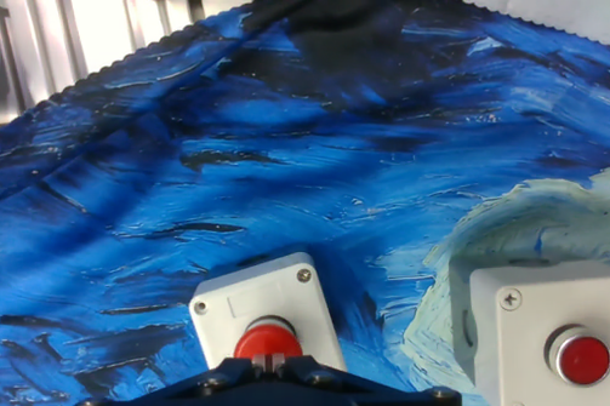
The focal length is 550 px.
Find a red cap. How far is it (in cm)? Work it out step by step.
Location: (267, 339)
Edge pixels: (237, 341), (295, 339)
Apparent span = sqrt((295 - 237)^2 + (341 - 339)^2) = 58 px
Actual span ≈ 2.9 cm
Depth = focal length * actual span / apparent span = 550 * 2.9 / 58 = 27.5 cm
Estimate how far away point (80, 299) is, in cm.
36.5
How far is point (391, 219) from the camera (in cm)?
35.5
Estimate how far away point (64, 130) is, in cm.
30.1
